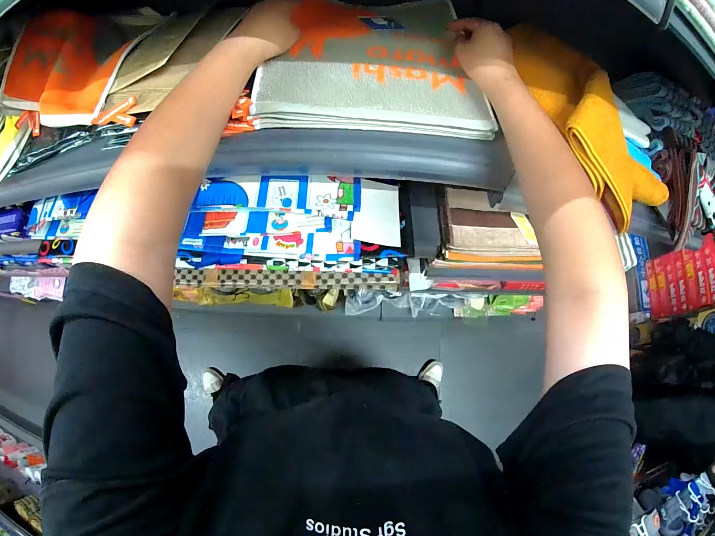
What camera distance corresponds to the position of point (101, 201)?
0.16 meters

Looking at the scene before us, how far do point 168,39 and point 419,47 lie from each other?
0.31 m

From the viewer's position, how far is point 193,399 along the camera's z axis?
4.027ft

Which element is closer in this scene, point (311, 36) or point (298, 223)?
point (311, 36)

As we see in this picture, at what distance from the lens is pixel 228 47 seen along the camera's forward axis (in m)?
0.22

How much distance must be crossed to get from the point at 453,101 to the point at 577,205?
17.5 centimetres

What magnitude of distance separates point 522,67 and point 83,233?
1.682 feet

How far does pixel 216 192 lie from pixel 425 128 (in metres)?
0.29

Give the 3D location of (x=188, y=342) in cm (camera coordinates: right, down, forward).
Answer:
(-70.4, 31.3, 119.7)

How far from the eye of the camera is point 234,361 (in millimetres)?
1294

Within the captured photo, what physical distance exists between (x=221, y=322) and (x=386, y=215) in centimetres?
96.7

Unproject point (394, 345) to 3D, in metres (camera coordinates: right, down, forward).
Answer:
(0.154, 0.317, 1.306)

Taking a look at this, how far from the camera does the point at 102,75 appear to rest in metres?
0.24

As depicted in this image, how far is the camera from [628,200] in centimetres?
30.1

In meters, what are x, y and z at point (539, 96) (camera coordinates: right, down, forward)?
(0.239, -0.220, 0.326)

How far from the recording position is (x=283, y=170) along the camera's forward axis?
417 mm

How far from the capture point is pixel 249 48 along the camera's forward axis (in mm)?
230

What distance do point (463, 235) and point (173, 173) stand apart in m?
0.53

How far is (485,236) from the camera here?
23.97 inches
